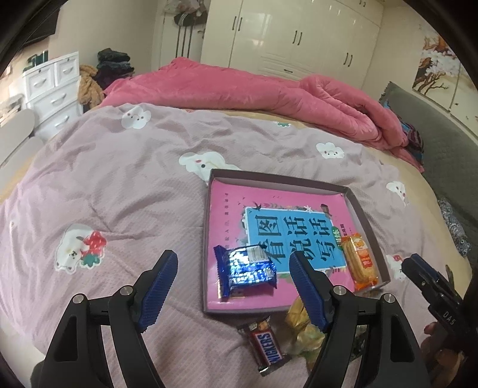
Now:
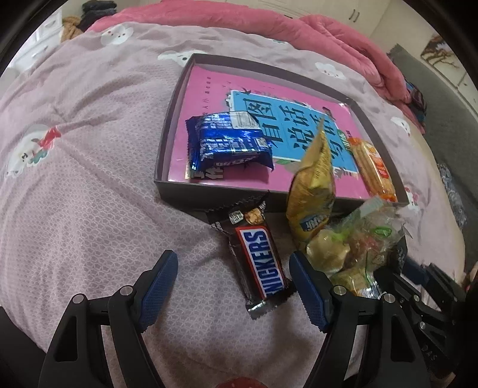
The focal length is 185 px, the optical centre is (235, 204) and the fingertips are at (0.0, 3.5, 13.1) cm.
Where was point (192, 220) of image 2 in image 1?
[227, 327]
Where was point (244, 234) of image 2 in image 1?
[257, 336]
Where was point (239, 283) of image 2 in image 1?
[254, 357]
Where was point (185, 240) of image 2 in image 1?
[222, 337]
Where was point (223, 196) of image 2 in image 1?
[245, 316]
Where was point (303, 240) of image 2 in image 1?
[296, 329]
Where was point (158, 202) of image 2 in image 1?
[206, 317]
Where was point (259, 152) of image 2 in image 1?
[267, 281]
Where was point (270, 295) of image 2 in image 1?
[273, 363]
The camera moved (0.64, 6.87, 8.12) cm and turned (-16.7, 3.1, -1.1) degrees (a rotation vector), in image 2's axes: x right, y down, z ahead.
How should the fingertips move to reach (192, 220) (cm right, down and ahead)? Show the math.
Same point in image 1: (227, 327)
Lens distortion: too large to triangulate
Depth ≈ 12.0 cm
Right of the camera = (x - centre x) * depth / focal length = (192 - 235) * 12.0 / 185 = -2.8 cm
Down from the camera = (y - centre y) * depth / focal length = (220 - 204) * 12.0 / 185 = 1.0 cm
Offset = (right, down, depth) - fingertips = (-2.8, 1.0, 12.0) - (0.0, 3.5, 13.1) = (-2.8, -2.5, -1.1) cm
Is that point where the fingertips would close? no
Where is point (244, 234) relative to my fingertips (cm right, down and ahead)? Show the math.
Same point in image 1: (257, 336)
Lens distortion: too large to triangulate
Depth ≈ 10.7 cm
Right of the camera = (x - centre x) * depth / focal length = (244 - 235) * 10.7 / 185 = 0.5 cm
Down from the camera = (y - centre y) * depth / focal length = (234 - 204) * 10.7 / 185 = 1.7 cm
Offset = (right, down, depth) - fingertips = (0.5, 1.7, 10.7) - (0.0, 3.5, 13.1) = (0.5, -1.8, -2.4) cm
Is that point where the fingertips would close? no
